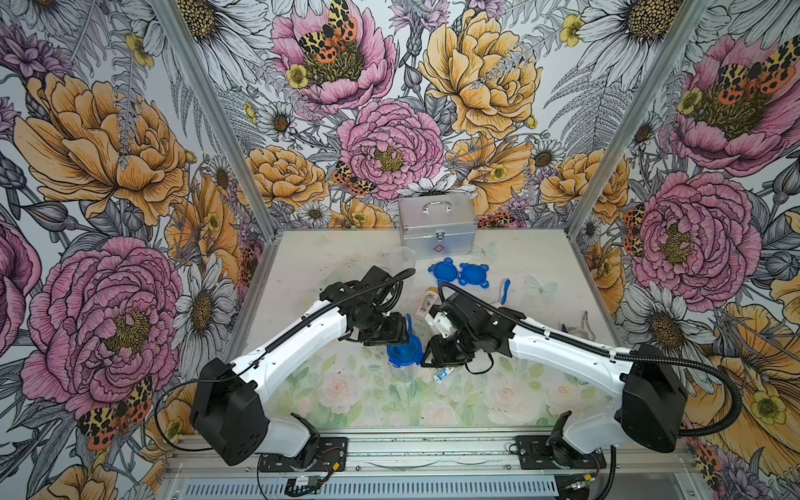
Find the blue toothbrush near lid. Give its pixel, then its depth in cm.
(506, 283), 107.4 cm
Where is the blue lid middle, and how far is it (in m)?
(471, 273), 1.101 m
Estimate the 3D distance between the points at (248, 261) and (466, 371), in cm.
82.3
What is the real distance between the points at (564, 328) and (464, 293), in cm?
50.4
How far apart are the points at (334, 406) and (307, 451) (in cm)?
17.3
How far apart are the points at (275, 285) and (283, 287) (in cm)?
3.3
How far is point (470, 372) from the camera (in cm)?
67.3
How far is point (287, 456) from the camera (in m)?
0.61
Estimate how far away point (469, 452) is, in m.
0.77
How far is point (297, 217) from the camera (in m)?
1.24
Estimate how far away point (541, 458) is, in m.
0.74
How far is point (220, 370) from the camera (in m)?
0.43
